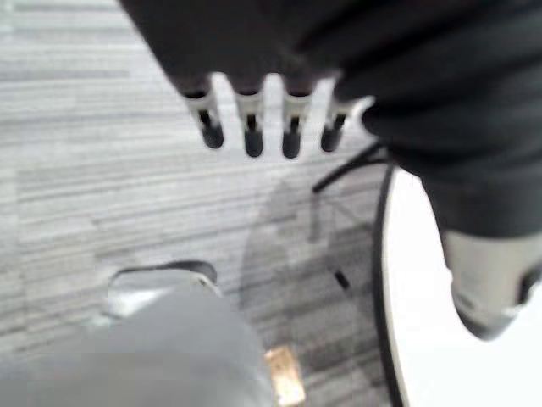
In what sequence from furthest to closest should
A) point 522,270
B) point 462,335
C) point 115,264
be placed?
point 115,264 → point 462,335 → point 522,270

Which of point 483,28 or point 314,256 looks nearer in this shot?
point 483,28

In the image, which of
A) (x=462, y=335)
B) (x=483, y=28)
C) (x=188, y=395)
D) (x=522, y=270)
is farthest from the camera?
(x=462, y=335)

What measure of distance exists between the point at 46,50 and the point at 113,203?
0.381m

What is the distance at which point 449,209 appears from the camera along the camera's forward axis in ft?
0.262

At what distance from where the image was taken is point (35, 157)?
49.8 cm

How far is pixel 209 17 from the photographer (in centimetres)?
6.1

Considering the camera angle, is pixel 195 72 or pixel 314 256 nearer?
pixel 195 72

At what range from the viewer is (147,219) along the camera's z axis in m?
0.520

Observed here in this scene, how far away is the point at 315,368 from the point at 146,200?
1.603 feet

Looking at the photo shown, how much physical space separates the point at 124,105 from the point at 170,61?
1.992 feet

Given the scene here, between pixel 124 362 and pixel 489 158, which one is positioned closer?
pixel 489 158

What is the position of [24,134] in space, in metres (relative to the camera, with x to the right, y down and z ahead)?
(-0.504, -0.152, 0.503)

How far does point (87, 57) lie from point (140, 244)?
0.444m

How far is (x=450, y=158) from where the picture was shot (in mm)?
64

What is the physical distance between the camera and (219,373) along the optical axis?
153 mm

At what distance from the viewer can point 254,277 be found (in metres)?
0.538

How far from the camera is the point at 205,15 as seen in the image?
0.200 ft

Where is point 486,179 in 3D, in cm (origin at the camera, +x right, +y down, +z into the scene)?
(5.1, -0.8, 6.3)

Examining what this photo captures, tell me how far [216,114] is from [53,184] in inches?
21.44

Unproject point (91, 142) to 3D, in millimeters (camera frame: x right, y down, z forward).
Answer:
(-388, -141, 530)

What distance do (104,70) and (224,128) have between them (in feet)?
0.947

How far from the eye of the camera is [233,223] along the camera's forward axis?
55.8 centimetres
